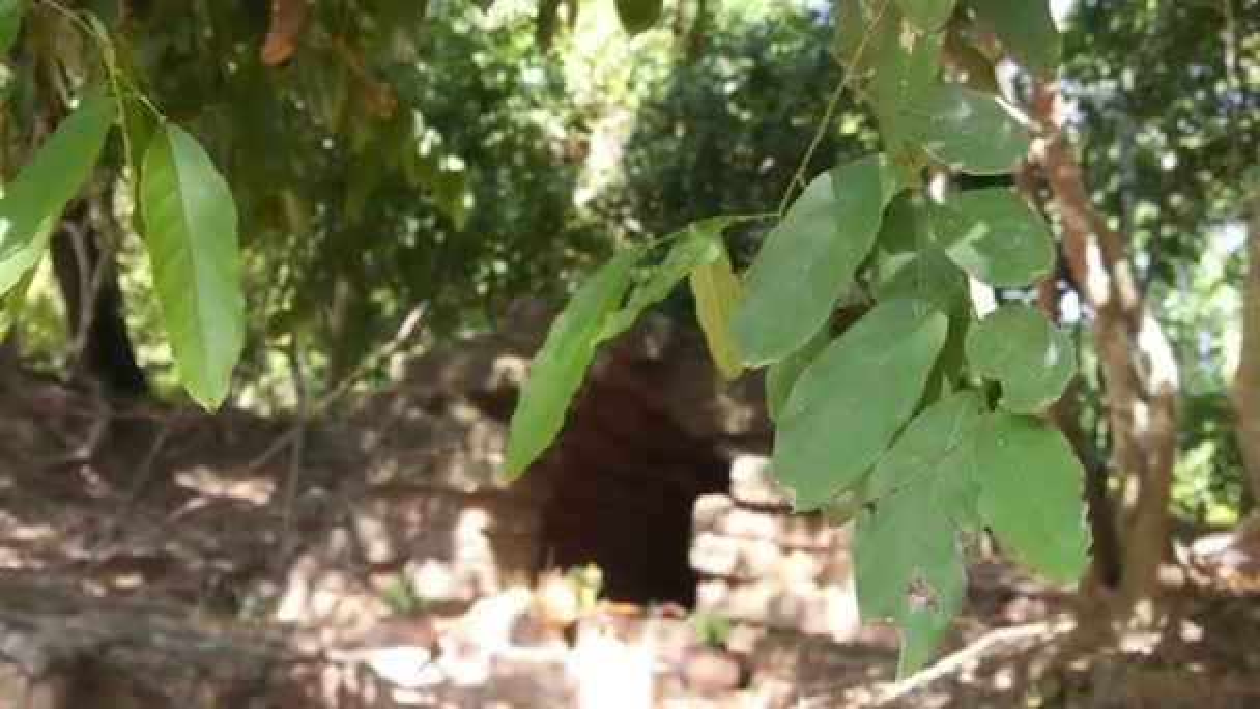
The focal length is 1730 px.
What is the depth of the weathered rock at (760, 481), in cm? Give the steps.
Opposite edges: (729, 494), (789, 494)
Real size ≈ 24.8 cm
Size in the image = 789 − 729 = 60 px
Depth = focal length × real size / size in the image = 1730 × 24.8 / 60 = 715.1 cm
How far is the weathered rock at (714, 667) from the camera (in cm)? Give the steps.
Opposite edges: (681, 670), (747, 671)
Real size ≈ 26.0 cm
Size in the image = √((747 − 681)² + (671 − 670)²) = 66 px
Depth = focal length × real size / size in the image = 1730 × 26.0 / 66 = 681.5 cm
